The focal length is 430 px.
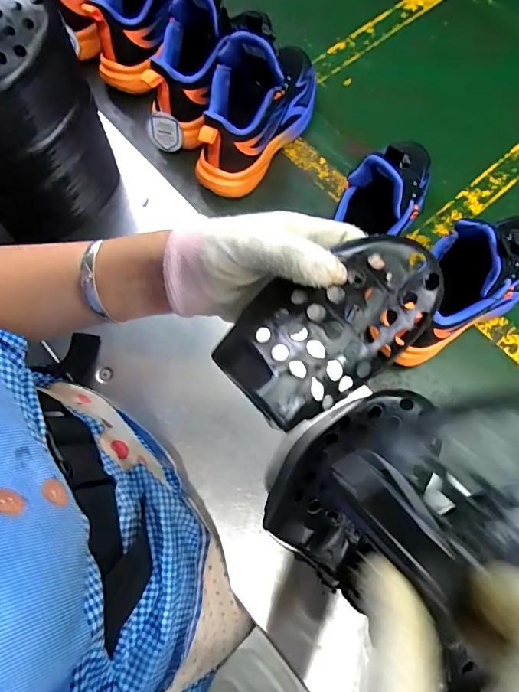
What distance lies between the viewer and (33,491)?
0.23 metres

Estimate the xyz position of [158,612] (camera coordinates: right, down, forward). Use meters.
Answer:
(-0.083, 0.219, 0.355)

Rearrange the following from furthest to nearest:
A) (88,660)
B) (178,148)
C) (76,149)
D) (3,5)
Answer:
(178,148)
(76,149)
(3,5)
(88,660)

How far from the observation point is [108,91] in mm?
629

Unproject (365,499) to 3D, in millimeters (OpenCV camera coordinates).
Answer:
(45, 65, 182)

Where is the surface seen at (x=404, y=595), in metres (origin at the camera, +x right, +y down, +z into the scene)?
(0.048, 0.083, 0.144)

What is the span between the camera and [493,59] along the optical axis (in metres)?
0.65

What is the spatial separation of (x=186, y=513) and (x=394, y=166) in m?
0.38

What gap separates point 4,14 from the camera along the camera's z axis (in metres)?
0.37

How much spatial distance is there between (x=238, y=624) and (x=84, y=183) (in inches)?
19.95

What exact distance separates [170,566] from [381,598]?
270 mm

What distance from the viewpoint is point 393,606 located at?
14.2 cm

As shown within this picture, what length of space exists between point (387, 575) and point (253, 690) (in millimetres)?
665

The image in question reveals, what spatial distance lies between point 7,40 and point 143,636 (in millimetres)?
504

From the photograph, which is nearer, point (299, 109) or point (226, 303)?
point (226, 303)

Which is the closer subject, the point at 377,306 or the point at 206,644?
the point at 377,306

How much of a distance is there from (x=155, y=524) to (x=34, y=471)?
160 mm

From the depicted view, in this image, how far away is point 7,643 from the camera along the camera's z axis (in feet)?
0.59

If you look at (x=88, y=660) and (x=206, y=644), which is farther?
(x=206, y=644)

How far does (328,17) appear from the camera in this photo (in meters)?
0.81

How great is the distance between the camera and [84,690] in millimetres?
224

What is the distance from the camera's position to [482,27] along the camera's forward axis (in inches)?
26.81

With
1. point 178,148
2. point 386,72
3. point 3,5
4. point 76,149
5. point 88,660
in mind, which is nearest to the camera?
point 88,660
